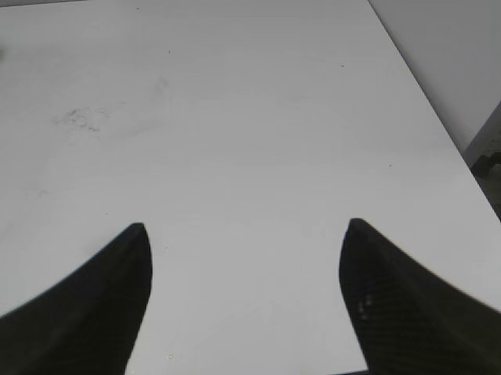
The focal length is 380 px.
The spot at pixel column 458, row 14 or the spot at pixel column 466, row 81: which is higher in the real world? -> the spot at pixel column 458, row 14
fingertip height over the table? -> 8.6 inches
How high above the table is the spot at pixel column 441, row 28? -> 1.9 inches
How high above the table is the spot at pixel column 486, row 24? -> 3.5 inches
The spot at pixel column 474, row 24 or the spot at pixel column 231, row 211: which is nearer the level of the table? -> the spot at pixel column 231, row 211
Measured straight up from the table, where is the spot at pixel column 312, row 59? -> 0.0 inches
